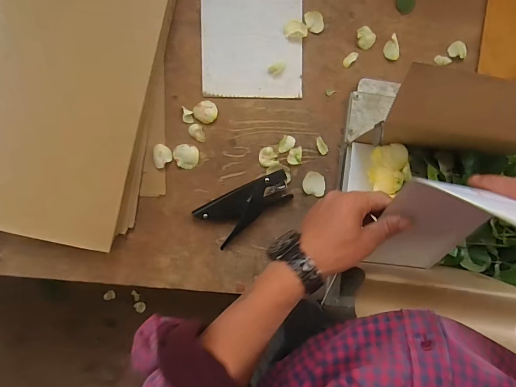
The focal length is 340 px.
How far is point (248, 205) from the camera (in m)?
0.52
